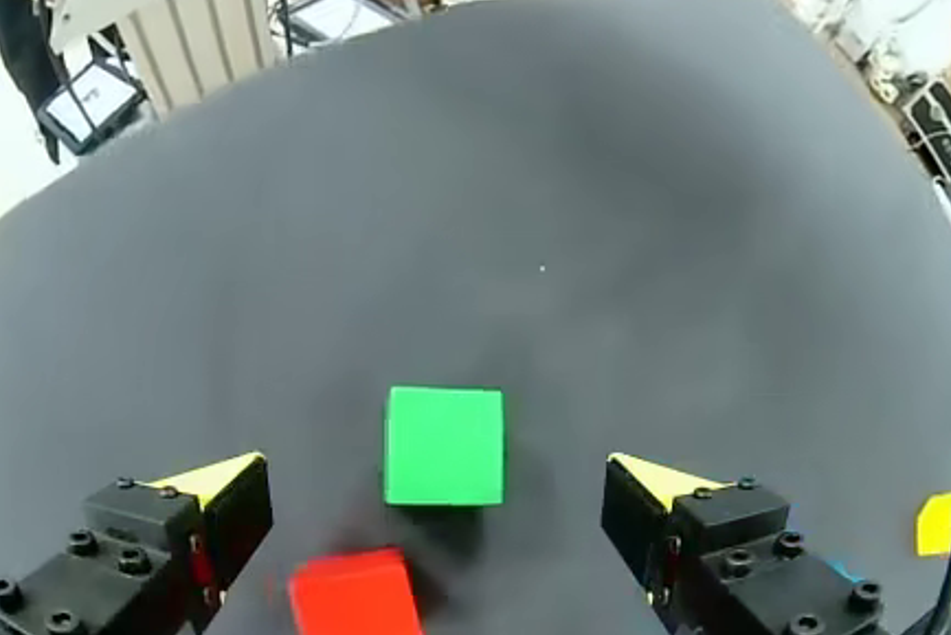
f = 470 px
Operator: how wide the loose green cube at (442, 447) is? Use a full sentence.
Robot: In reality, the loose green cube at (442, 447) is 30 mm wide.
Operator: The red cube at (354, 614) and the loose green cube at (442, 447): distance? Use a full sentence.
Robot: The vector from the red cube at (354, 614) to the loose green cube at (442, 447) has a length of 50 mm.
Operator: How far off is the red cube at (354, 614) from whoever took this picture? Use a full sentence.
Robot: The red cube at (354, 614) has a depth from the camera of 93 mm.
